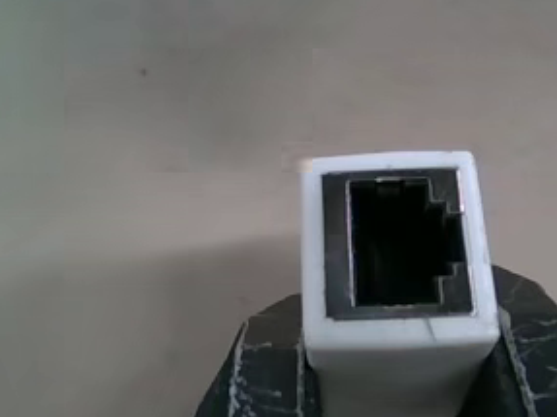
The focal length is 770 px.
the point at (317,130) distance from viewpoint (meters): 0.120
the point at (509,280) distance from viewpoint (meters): 0.085
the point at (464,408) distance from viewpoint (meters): 0.082
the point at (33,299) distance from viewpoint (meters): 0.112
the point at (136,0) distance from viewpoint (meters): 0.137
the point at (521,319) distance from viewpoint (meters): 0.077
